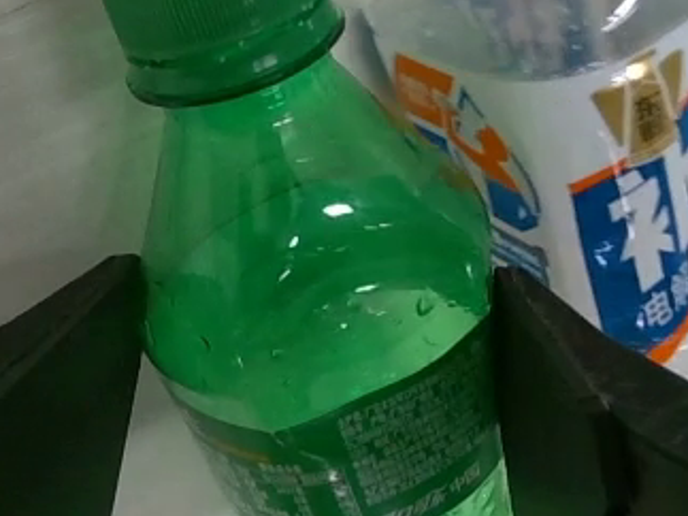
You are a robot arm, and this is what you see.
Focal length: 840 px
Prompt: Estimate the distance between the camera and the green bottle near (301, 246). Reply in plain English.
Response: 116 mm.

